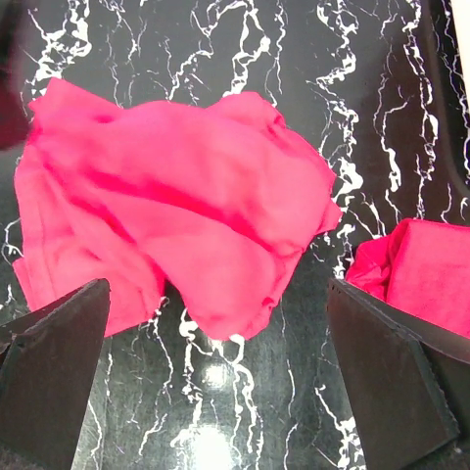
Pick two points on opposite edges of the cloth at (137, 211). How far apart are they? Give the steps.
Real span ~ 33.2 cm
Edge pixels: (19, 203), (335, 225)
Apparent span = sqrt((335 - 19)**2 + (225 - 203)**2) = 317 px
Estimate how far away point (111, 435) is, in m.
0.359
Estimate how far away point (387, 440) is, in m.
0.097
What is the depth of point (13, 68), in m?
0.435
